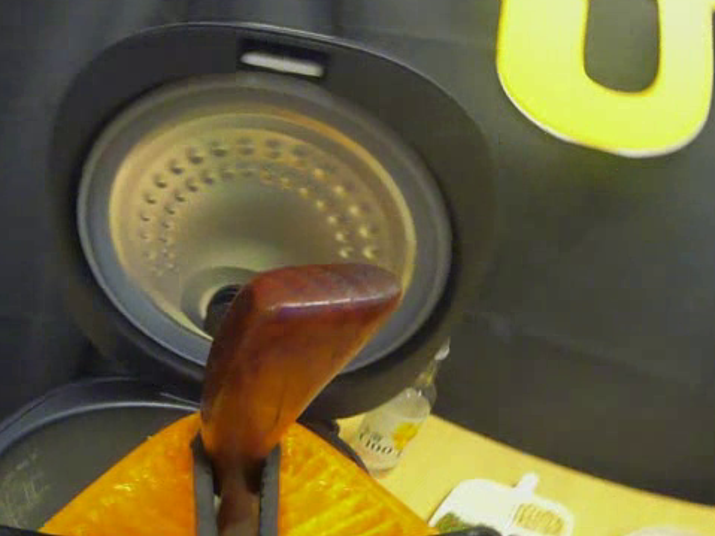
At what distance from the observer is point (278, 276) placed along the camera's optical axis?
0.295 feet

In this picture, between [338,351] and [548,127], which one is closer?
[338,351]

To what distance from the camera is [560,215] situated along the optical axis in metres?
0.566

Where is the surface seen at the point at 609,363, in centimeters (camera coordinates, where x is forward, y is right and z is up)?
(55.9, 33.7, -14.8)

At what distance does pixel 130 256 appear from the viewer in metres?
0.226

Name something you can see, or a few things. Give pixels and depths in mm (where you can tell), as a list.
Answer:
- divided tray (512, 521): 418 mm
- small bottle (387, 429): 442 mm
- pot (26, 481)
- wooden spoon (278, 356): 90 mm

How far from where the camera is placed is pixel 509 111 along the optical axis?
0.566 metres

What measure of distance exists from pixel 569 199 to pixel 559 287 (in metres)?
0.123

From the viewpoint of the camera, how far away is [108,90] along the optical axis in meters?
0.167

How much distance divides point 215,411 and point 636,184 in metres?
0.589

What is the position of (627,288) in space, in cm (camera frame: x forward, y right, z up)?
(54.3, 34.8, -4.1)

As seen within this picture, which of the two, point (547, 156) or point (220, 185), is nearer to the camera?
point (220, 185)

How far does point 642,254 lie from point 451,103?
0.496 meters

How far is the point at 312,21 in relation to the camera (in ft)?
2.081

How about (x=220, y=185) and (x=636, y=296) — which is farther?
(x=636, y=296)

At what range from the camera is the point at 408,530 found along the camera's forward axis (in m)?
0.090

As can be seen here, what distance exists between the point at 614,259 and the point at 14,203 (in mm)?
870

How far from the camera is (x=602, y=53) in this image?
19.98 inches
